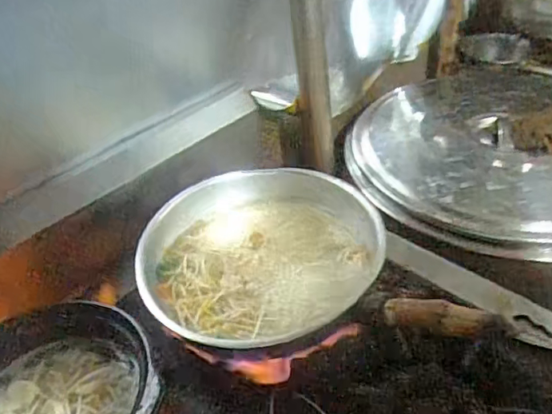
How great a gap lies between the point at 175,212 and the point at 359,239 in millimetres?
266

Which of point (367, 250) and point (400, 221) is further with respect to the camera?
point (400, 221)

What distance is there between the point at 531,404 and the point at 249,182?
1.496 ft

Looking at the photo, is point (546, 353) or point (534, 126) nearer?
point (546, 353)

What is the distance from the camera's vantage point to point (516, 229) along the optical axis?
75.3cm

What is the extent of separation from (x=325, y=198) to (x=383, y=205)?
0.346 ft

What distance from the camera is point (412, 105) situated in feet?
3.44

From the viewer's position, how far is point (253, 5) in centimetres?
102.3

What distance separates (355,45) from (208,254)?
76.7 cm

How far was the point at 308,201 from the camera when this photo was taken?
79.1 cm

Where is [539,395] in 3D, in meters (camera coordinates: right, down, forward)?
(0.288, 0.206, 0.583)

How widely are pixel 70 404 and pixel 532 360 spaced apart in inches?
19.75

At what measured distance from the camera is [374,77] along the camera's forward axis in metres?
1.12

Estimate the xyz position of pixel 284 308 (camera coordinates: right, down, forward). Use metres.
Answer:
(0.011, 0.123, 0.640)

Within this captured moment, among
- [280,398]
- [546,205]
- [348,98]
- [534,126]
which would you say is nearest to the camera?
[280,398]

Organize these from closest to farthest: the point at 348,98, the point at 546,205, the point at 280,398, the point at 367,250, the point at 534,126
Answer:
the point at 280,398 < the point at 367,250 < the point at 546,205 < the point at 534,126 < the point at 348,98

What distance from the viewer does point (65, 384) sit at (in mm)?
553

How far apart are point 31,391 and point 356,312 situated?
35.9 centimetres

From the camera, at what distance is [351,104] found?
3.520 ft

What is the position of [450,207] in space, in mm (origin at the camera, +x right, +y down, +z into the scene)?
(261, 1, 800)

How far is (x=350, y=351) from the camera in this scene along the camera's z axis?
616 mm

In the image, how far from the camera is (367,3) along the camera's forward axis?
1143 mm

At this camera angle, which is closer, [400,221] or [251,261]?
[251,261]
